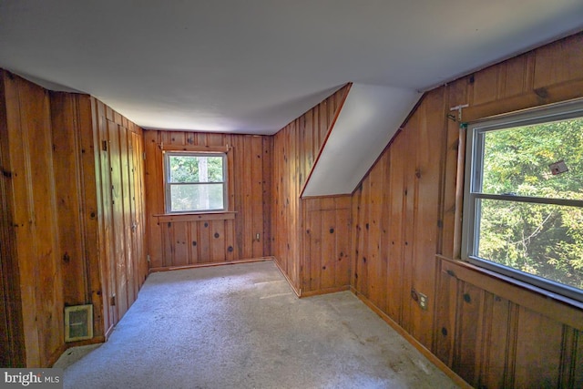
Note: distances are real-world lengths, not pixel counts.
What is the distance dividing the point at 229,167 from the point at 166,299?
2.10m

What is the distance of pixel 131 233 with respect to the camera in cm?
301

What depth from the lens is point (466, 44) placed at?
1.27 metres

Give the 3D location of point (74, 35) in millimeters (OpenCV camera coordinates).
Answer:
(-1021, -749, 1161)

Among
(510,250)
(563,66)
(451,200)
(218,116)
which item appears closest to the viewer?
(563,66)

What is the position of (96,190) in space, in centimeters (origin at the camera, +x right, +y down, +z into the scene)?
(-172, -3, 217)

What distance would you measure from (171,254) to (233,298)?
1533 mm

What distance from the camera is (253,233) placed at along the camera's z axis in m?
4.32

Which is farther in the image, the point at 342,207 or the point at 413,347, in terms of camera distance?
the point at 342,207

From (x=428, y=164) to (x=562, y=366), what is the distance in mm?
1355

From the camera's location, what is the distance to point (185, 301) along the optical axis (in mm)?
2914

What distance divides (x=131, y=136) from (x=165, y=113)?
0.76 meters

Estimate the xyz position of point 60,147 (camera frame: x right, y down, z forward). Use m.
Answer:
(-1.92, -0.39, 2.05)

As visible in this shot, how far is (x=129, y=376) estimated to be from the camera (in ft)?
5.96

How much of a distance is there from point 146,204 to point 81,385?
2431 mm

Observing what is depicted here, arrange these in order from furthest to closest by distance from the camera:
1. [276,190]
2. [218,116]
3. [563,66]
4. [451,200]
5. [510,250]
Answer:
[276,190] → [218,116] → [451,200] → [510,250] → [563,66]

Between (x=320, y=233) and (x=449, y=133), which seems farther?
(x=320, y=233)

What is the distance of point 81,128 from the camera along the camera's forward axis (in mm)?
2107

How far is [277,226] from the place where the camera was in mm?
4137

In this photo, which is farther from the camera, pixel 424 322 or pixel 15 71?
pixel 424 322

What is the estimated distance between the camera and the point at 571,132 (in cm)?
125

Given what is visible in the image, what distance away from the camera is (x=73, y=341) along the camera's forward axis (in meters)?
2.13

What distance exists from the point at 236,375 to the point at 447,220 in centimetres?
193
